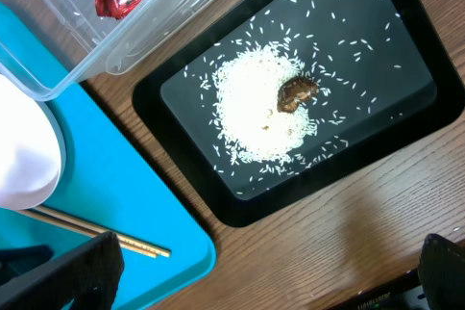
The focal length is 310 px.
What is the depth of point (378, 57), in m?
0.297
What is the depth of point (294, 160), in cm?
34.6
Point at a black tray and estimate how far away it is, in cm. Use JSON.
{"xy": [416, 87], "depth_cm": 30.1}
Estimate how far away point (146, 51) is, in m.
0.324
